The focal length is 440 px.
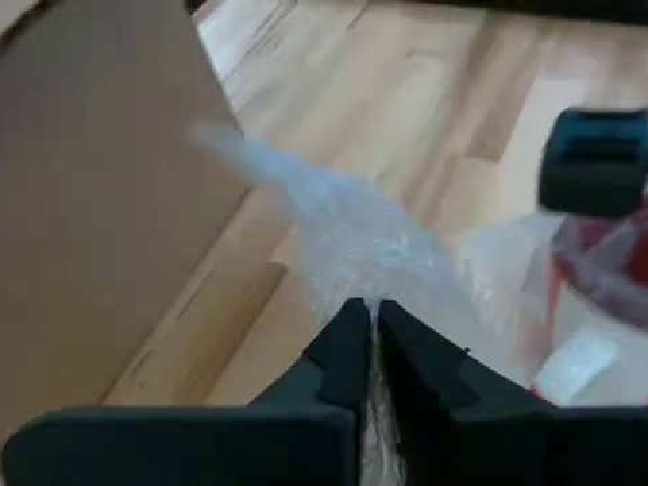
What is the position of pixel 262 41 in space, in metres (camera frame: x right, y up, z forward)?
(-0.074, 0.244, 0.530)

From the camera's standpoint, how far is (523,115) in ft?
1.26

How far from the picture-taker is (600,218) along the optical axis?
0.15 meters

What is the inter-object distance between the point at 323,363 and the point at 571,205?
126 millimetres

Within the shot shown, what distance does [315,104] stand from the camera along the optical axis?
0.44m

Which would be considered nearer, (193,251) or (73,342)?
(73,342)

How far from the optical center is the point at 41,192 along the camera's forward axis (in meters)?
0.22

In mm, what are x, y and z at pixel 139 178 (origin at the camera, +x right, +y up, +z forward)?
(-113, 39, 271)

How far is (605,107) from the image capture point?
374mm

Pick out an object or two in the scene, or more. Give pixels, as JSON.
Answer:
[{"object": "bubble wrap", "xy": [358, 270]}]

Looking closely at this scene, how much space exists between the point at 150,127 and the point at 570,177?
0.749ft

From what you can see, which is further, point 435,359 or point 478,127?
point 478,127

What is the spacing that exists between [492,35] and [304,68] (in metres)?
0.20

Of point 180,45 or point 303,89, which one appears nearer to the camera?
point 180,45

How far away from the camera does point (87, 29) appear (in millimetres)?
211

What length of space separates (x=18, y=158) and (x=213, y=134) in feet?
0.46

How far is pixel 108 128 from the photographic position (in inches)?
9.44

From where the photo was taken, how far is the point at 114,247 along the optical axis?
0.27m
